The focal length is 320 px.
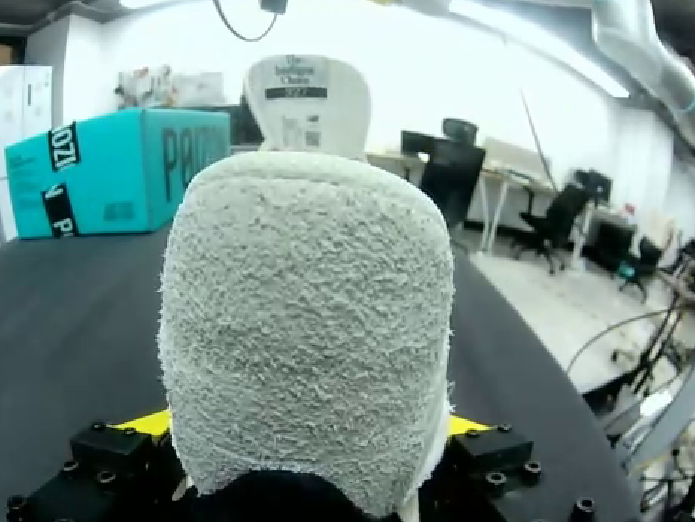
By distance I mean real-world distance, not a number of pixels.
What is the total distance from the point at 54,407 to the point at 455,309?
28.6 centimetres

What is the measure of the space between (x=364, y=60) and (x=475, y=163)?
5.117 feet

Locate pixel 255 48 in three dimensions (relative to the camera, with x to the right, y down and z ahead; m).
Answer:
(-0.804, -2.132, 2.500)

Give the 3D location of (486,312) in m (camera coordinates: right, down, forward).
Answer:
(0.121, 0.041, 0.250)

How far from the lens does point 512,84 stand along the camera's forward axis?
9.323 feet

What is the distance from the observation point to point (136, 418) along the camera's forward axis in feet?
0.36

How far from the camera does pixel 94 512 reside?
3.2cm

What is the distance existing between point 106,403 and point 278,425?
127 millimetres

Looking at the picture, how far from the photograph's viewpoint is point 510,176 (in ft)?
9.07

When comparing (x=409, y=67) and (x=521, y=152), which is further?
(x=521, y=152)

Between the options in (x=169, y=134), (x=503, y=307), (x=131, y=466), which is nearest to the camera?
(x=131, y=466)

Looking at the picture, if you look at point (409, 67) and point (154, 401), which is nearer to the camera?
point (154, 401)

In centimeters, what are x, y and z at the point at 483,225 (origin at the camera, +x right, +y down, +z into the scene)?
(155.6, -42.3, 334.3)

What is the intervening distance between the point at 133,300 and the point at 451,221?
231.5 centimetres

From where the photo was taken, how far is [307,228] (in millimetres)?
54

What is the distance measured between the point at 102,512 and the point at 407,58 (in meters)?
3.47

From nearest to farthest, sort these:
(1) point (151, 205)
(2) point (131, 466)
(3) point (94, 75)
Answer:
(2) point (131, 466)
(1) point (151, 205)
(3) point (94, 75)

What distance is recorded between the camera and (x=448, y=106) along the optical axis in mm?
2910

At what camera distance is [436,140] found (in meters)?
2.06

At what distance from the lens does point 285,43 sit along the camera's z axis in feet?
8.26

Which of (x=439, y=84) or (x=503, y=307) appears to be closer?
(x=503, y=307)

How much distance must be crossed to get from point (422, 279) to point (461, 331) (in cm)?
18.0

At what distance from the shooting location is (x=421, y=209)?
6.0cm
